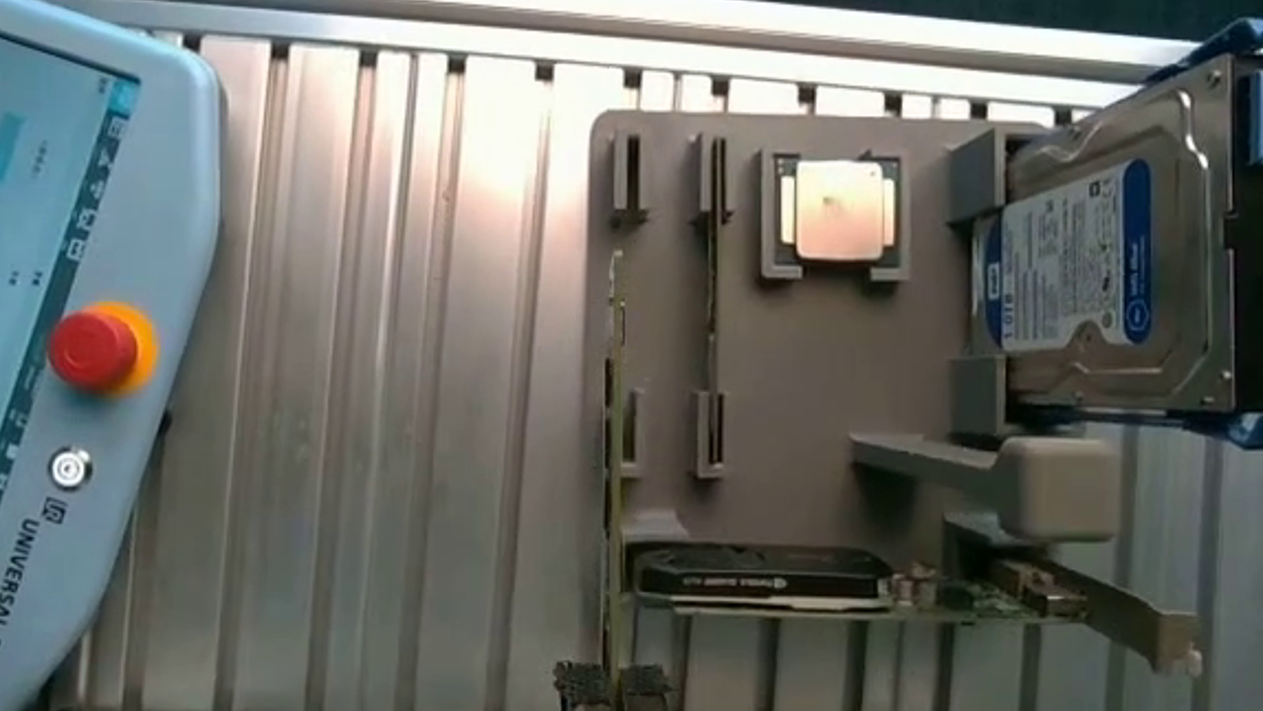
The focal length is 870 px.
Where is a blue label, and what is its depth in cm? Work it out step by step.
Position in the image: (1138, 174)
Endpoints: (1137, 159), (1137, 342)
Apparent span = 342 - 159 = 183 px
Physical span: about 5.8 cm
Distance from the camera = focal length * physical span / apparent span = 870 * 5.8 / 183 = 27.6 cm
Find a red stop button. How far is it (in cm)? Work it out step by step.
Position in the image: (93, 346)
Endpoints: (54, 330), (130, 369)
Apparent span = sqrt((130 - 54)^2 + (369 - 330)^2) = 85 px
Physical span: about 3.1 cm
Distance from the camera = focal length * physical span / apparent span = 870 * 3.1 / 85 = 31.7 cm
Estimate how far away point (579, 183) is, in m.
0.387
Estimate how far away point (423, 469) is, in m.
0.381
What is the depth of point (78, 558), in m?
0.341
